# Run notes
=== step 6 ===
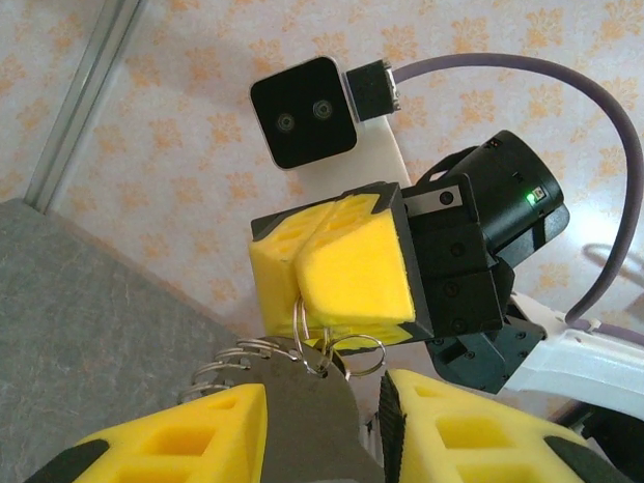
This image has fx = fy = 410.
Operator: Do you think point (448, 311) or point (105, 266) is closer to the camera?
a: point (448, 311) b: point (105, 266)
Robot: a
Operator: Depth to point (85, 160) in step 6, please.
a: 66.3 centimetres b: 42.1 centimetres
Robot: a
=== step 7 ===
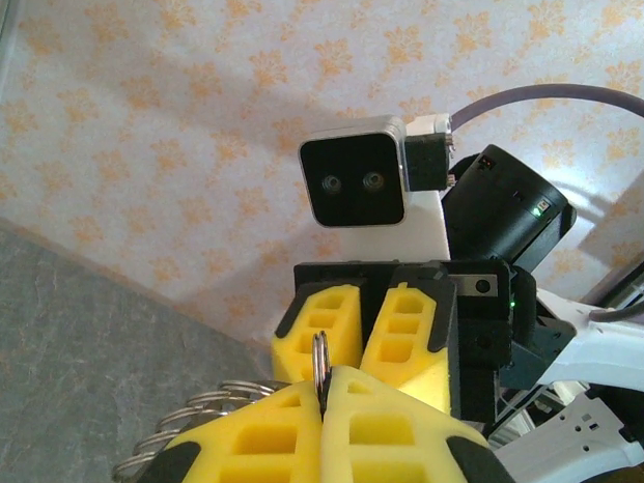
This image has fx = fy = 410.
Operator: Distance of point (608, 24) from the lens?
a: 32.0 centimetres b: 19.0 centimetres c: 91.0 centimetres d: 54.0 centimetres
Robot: d
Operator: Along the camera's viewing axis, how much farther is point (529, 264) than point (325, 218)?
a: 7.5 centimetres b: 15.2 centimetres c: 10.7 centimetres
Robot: a
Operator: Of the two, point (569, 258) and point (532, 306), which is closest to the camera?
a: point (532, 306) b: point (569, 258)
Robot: a
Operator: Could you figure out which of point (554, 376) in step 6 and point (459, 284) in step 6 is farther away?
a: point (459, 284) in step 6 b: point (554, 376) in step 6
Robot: b
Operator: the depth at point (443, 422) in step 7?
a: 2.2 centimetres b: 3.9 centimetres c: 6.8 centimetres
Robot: c
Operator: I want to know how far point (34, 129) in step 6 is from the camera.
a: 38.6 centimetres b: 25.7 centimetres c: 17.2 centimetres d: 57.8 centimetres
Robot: d
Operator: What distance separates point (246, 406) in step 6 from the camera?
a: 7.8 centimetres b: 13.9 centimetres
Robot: a
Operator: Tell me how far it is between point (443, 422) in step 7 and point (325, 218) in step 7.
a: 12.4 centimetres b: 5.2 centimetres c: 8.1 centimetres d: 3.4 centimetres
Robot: a
